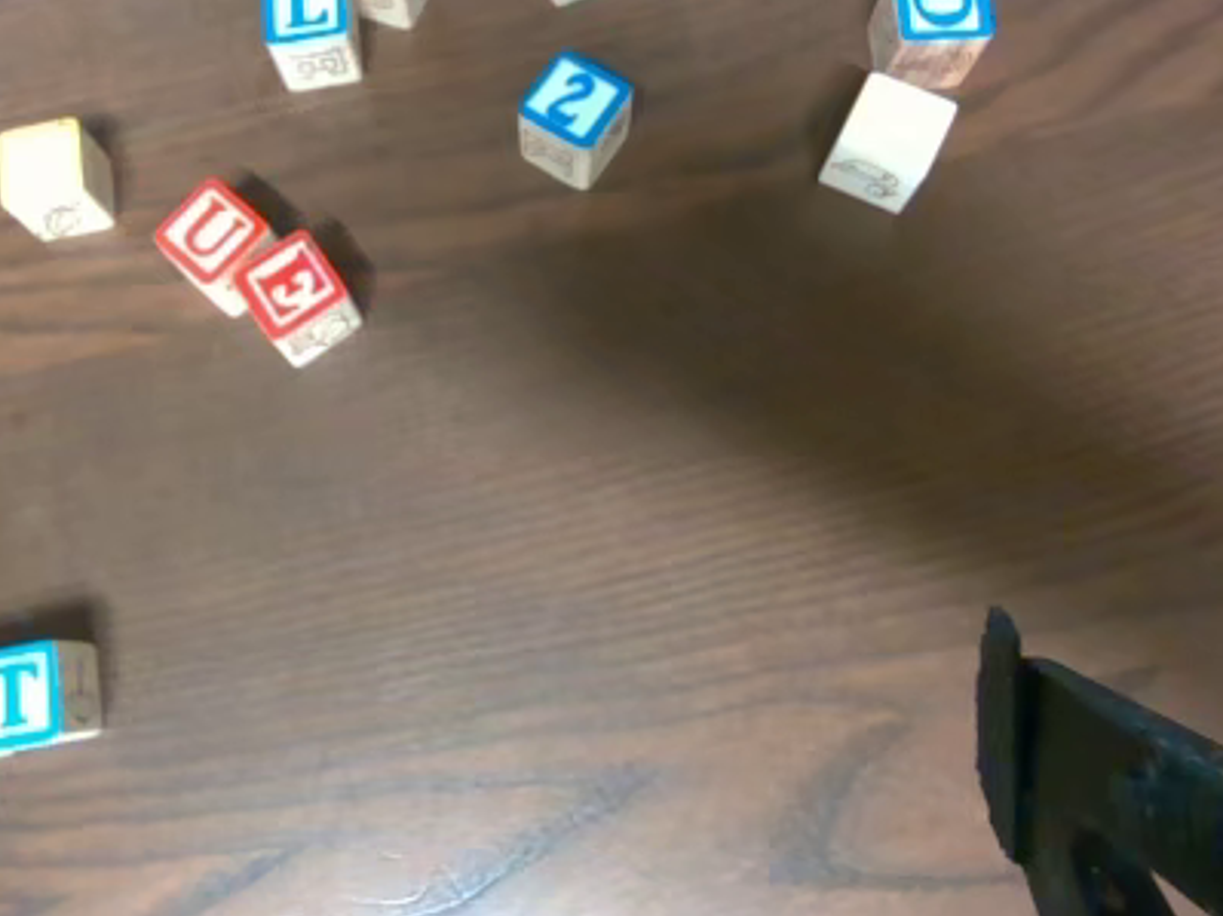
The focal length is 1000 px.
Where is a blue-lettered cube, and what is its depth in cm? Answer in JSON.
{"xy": [574, 127], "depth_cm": 33.6}
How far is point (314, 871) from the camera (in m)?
0.312
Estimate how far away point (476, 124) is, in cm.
37.4
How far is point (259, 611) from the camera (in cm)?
33.5
